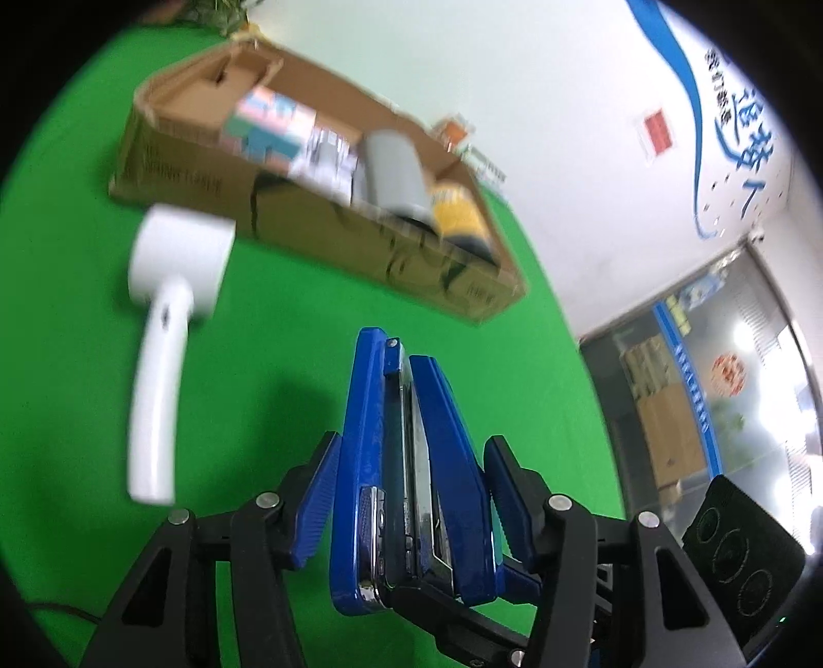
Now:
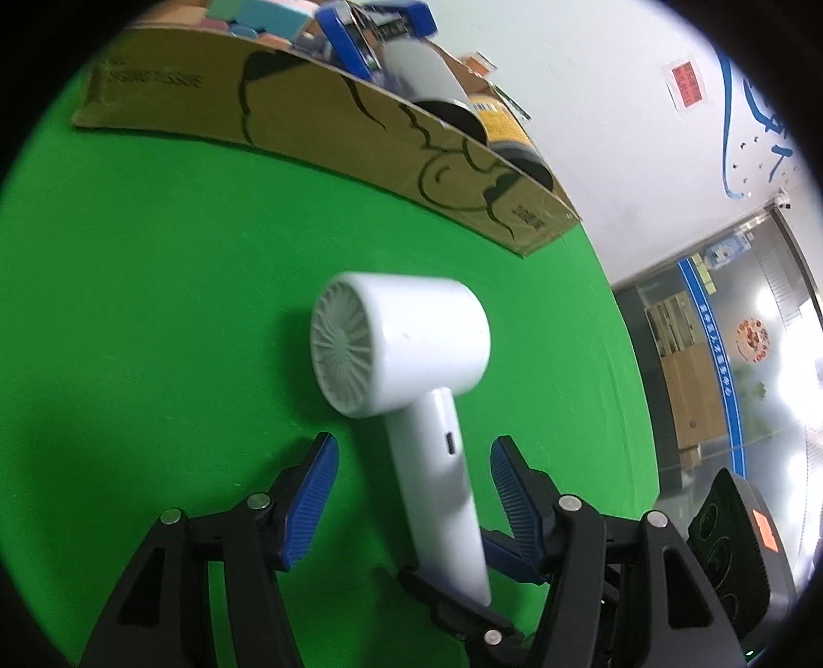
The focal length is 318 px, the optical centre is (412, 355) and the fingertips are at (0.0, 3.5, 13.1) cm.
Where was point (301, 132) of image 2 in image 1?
[296, 234]
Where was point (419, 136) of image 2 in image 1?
[386, 242]
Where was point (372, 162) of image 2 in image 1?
[349, 259]
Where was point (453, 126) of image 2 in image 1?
[414, 227]
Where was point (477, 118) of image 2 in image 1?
[433, 218]
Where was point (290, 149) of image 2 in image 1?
[288, 242]
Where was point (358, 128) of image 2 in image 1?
[339, 236]
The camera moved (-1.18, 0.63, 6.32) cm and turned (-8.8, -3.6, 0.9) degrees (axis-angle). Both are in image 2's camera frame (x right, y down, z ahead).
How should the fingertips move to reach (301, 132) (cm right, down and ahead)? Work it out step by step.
Match in image 1: (296, 234)
Lens distortion: too large to triangulate
Depth ≈ 14.7 cm
Right of the camera ≈ -6.7 cm
Down from the camera ≈ -13.4 cm
From the fingertips = (right, down, depth) - fingertips = (-6.7, -13.4, 14.7) - (0.0, 3.5, 13.1) = (-6.7, -16.9, 1.6) cm
Between the fingers? no
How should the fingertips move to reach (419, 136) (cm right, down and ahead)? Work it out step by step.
Match in image 1: (386, 242)
Lens distortion: too large to triangulate
Depth ≈ 16.5 cm
Right of the camera ≈ 0.4 cm
Down from the camera ≈ -13.7 cm
From the fingertips = (right, down, depth) - fingertips = (0.4, -13.7, 16.5) - (0.0, 3.5, 13.1) = (0.4, -17.2, 3.4) cm
Between the fingers? no
